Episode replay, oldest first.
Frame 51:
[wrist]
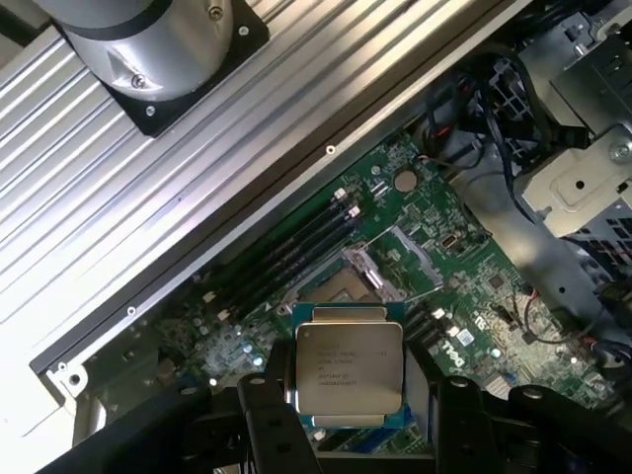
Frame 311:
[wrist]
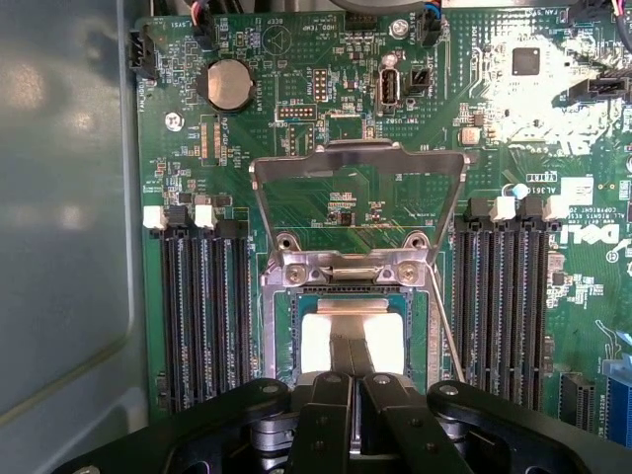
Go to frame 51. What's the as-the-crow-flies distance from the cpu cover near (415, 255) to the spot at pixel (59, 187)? 35.8 cm
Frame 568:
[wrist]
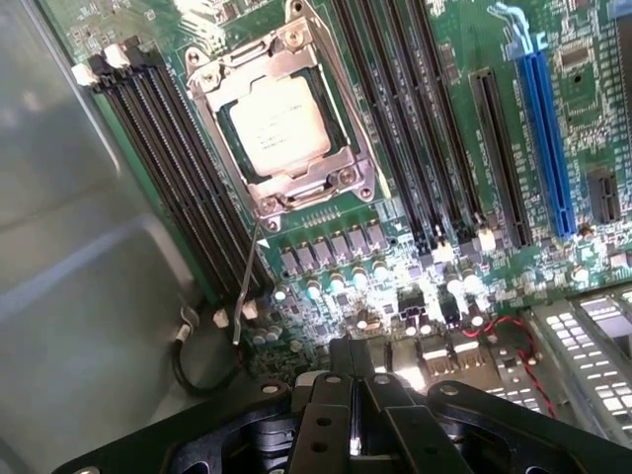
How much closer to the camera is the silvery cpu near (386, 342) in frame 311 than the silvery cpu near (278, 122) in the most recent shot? 3.1 cm
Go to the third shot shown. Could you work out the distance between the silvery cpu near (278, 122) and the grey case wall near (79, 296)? 12.1 cm
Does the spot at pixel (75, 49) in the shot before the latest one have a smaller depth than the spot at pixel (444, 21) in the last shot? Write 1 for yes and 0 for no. 1
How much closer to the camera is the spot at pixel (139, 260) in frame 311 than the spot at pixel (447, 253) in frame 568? 2.8 cm
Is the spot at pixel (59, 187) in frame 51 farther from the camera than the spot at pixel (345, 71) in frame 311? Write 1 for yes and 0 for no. 1
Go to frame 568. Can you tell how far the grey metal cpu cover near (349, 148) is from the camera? 18.9 cm
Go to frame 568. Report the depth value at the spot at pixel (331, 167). 19.3 cm
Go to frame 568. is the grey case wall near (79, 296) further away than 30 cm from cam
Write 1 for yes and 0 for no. 0
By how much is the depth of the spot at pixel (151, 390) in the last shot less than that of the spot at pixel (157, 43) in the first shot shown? 11.4 cm
